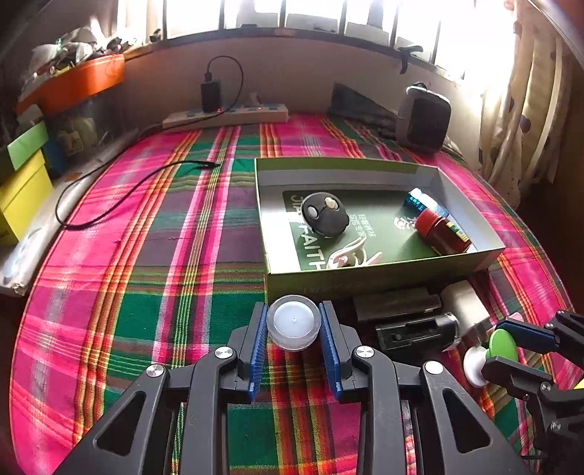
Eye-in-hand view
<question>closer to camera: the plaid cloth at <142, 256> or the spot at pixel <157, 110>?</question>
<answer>the plaid cloth at <142, 256></answer>
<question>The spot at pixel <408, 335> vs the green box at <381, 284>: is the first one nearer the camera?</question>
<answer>yes</answer>
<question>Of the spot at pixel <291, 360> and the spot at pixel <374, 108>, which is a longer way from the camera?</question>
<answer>the spot at pixel <374, 108></answer>
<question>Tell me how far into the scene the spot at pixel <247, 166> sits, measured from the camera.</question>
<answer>27.7 centimeters</answer>
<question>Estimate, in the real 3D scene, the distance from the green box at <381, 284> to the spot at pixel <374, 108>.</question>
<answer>48.9 centimeters</answer>
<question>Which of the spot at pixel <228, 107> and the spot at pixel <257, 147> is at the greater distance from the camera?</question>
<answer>the spot at pixel <228, 107></answer>
